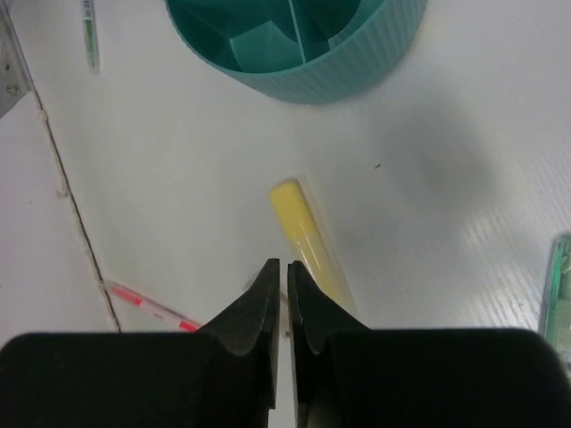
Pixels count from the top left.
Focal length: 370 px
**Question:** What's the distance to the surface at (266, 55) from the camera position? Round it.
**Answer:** 27 cm

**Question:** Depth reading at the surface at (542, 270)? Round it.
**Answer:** 22 cm

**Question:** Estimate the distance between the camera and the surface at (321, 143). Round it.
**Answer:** 28 cm

